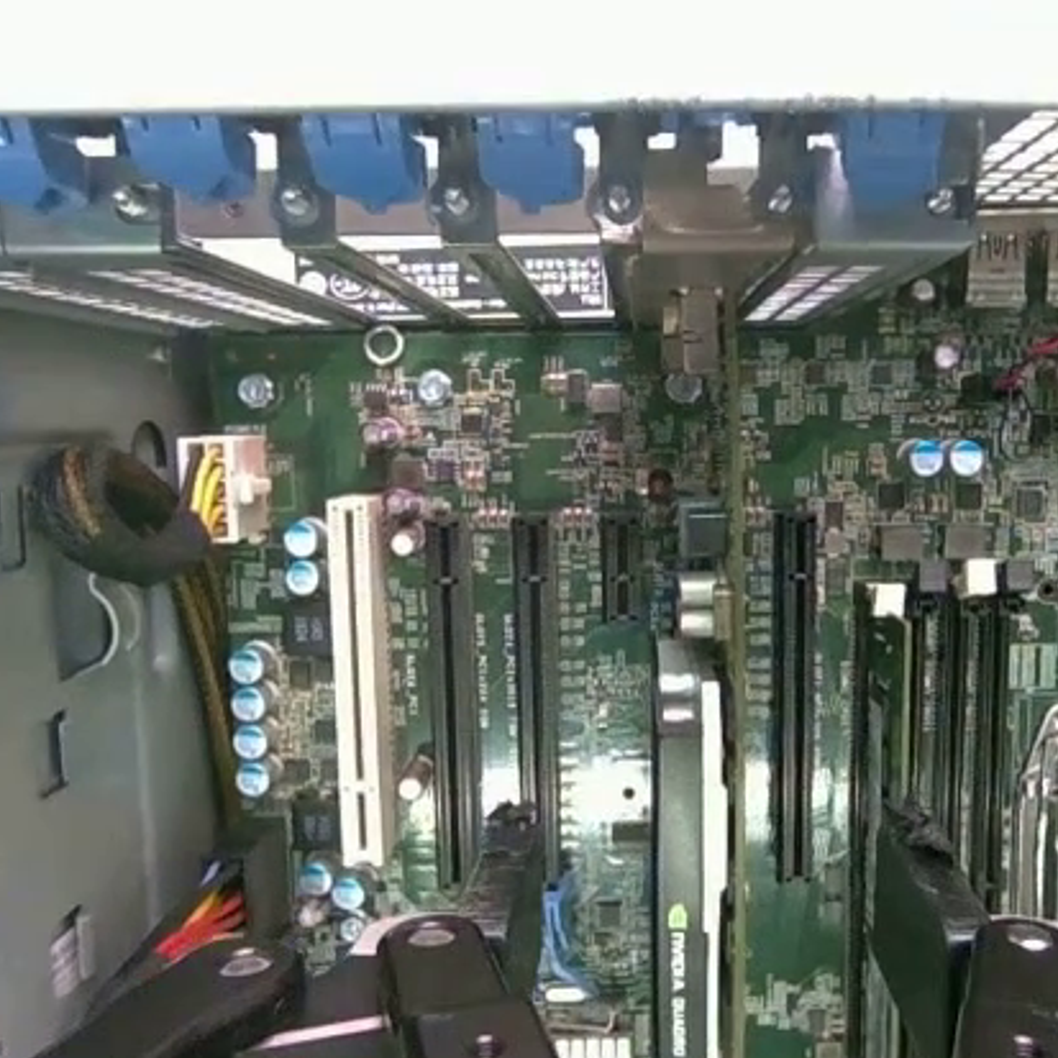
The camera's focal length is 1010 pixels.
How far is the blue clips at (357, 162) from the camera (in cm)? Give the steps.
True span ≈ 1.3 cm
Edge pixels: (310, 165), (422, 160)
Apparent span = √((422 - 310)² + (165 - 160)²) = 112 px
Distance from the camera = focal length × true span / apparent span = 1010 × 1.3 / 112 = 11.7 cm
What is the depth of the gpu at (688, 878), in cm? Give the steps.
True span ≈ 1.2 cm
Edge pixels: (657, 878), (726, 878)
Apparent span = 726 - 657 = 69 px
Distance from the camera = focal length × true span / apparent span = 1010 × 1.2 / 69 = 17.6 cm
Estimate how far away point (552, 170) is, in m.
0.12
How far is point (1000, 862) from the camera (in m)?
0.25
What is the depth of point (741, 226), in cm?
12.9
